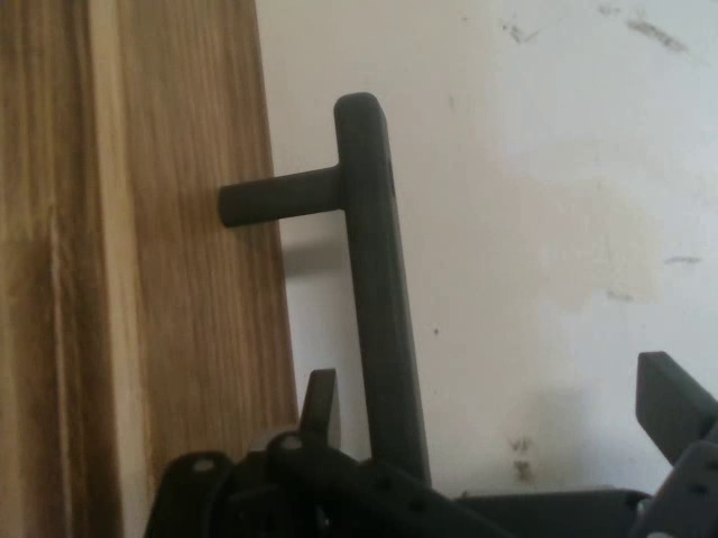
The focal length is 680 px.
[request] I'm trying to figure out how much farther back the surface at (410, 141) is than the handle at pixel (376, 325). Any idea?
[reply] 84 mm behind.
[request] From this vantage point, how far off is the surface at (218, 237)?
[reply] Depth: 212 mm.
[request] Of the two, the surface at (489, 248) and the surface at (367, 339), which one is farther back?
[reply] The surface at (489, 248).
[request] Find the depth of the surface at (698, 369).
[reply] I'd say 242 mm.
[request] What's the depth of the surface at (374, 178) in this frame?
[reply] Close to 200 mm.
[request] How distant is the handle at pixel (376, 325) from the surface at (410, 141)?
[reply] I'd say 109 mm.
